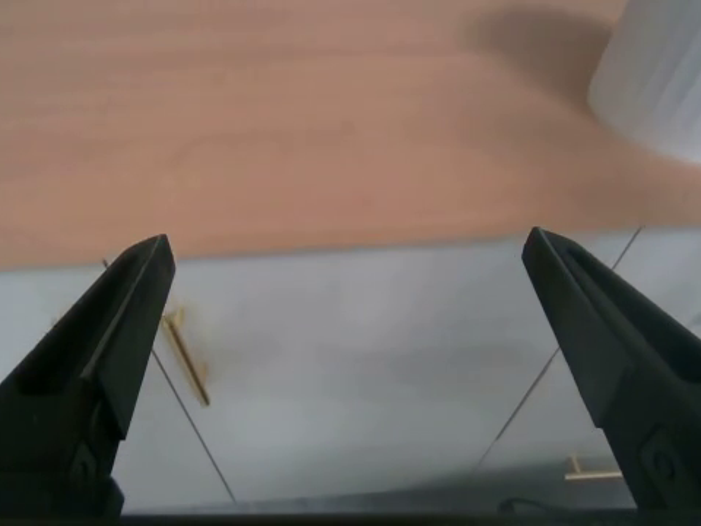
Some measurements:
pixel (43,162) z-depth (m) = 0.324
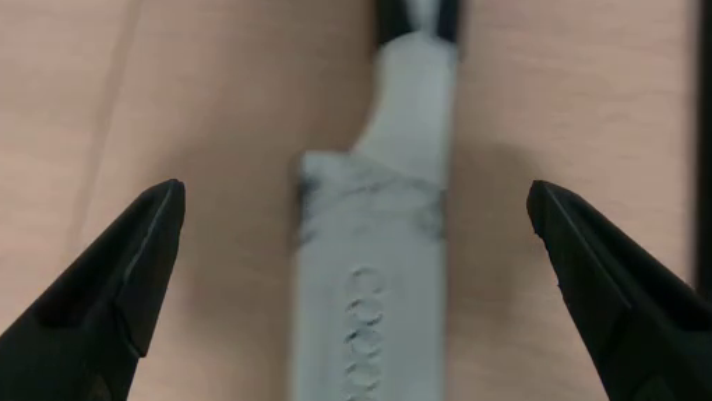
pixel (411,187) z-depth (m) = 0.147
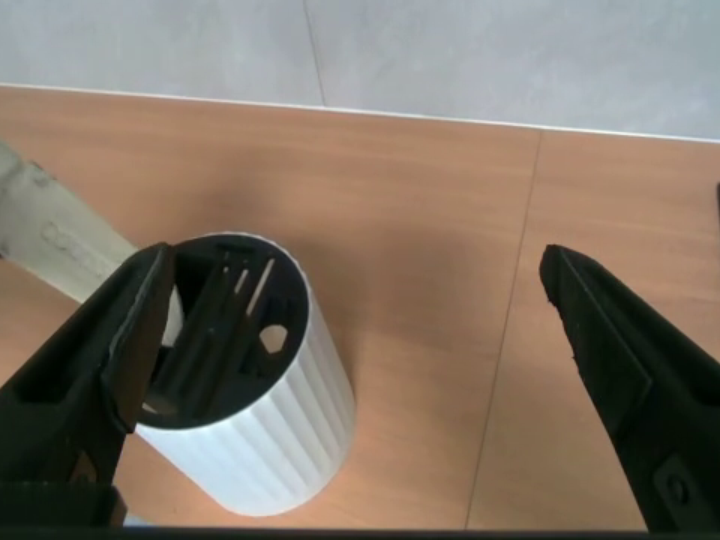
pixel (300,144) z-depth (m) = 0.679
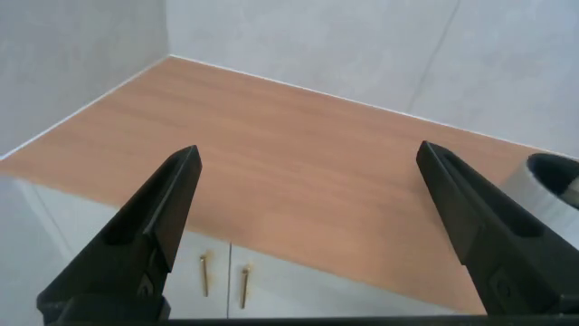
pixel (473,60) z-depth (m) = 0.737
